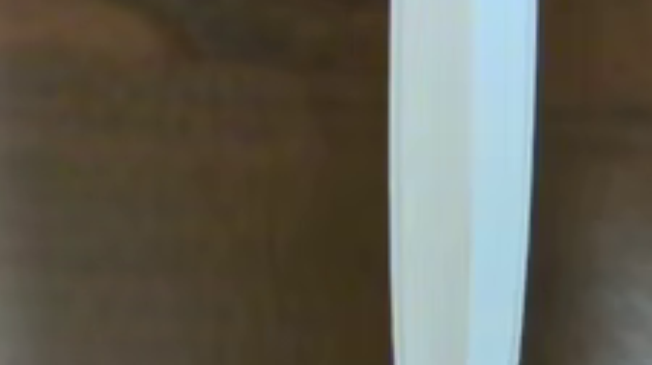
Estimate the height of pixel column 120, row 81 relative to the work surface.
0.0 centimeters.
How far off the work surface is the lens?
8.5 centimeters.
